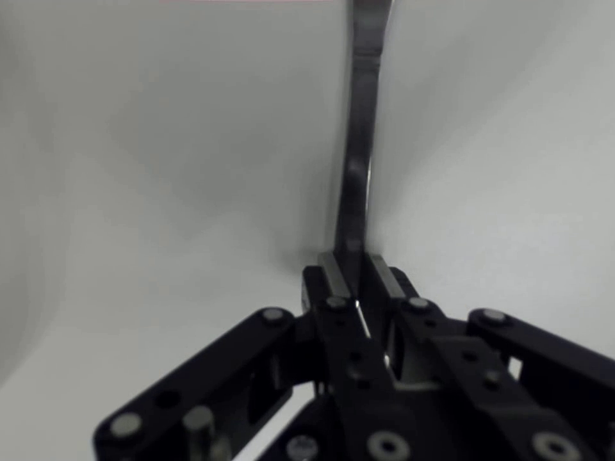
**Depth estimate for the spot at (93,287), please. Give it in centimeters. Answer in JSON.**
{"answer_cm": 17.4}

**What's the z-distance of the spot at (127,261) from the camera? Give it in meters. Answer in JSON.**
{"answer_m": 0.171}

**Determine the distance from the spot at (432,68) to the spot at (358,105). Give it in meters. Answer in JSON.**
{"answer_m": 0.028}

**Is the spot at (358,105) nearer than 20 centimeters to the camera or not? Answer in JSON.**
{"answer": true}

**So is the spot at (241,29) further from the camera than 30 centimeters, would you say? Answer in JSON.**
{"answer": false}

